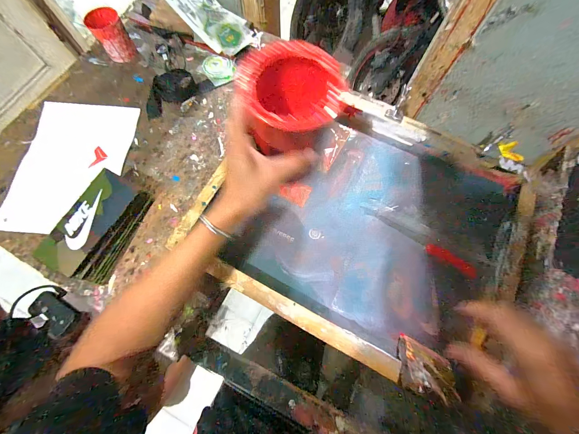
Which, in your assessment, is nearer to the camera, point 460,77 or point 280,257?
point 280,257

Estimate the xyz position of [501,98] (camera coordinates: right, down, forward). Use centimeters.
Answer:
(47.4, -26.5, 55.6)

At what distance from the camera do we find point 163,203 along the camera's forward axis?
49.0 centimetres

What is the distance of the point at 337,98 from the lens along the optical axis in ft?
1.739

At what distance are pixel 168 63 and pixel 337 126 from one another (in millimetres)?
437

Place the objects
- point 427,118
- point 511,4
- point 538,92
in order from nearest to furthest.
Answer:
1. point 511,4
2. point 538,92
3. point 427,118

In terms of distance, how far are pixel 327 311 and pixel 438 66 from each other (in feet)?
1.861

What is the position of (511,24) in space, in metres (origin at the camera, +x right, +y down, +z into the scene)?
(0.386, -0.335, 0.434)

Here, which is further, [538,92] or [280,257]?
[538,92]

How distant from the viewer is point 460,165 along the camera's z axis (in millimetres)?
506

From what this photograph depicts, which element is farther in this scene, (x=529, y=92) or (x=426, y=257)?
(x=529, y=92)

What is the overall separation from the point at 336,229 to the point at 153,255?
1.136ft

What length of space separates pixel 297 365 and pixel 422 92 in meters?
0.659

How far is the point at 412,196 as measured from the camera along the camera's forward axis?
0.494 m

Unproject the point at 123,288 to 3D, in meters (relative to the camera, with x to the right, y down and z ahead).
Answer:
(-0.303, 0.130, 0.453)

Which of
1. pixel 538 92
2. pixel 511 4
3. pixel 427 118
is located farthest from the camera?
pixel 427 118

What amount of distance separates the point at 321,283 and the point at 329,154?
0.879 feet

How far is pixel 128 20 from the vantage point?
65.2 cm

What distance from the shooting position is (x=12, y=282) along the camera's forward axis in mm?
1287

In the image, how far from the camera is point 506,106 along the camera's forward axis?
0.559 m

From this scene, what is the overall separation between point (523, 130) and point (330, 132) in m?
0.435

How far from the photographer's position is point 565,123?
514 millimetres

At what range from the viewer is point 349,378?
1.367 feet
